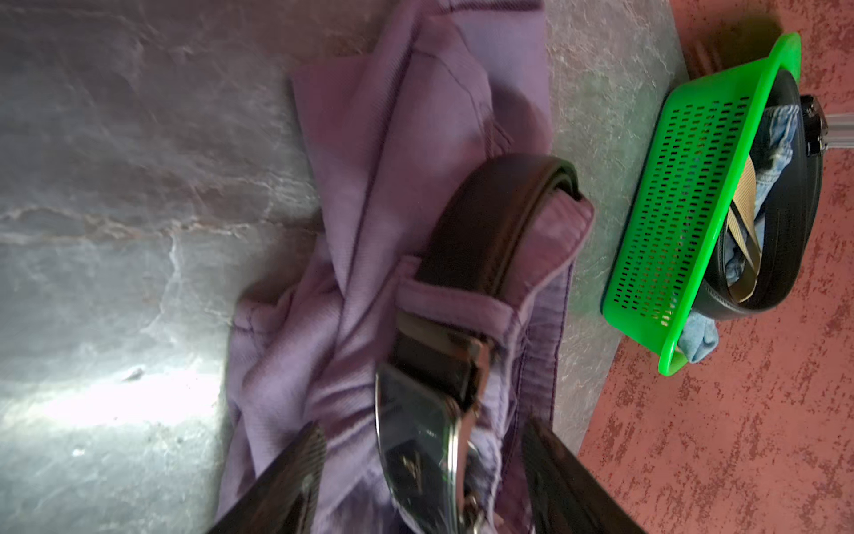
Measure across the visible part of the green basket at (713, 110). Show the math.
Actual span ≈ 10.3 cm
Edges: (644, 170), (729, 204)
Span in the image = sqrt((729 - 644)^2 + (204 - 170)^2) = 92 px
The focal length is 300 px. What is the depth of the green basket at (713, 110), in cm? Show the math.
Distance = focal length * actual span / span in the image = 300 * 10.3 / 92 = 33.6 cm
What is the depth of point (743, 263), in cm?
40.7
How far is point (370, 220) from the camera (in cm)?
12.2
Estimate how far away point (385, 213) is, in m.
0.122
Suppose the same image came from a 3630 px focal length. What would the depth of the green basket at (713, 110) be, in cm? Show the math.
Distance = focal length * actual span / span in the image = 3630 * 10.3 / 92 = 406.4 cm
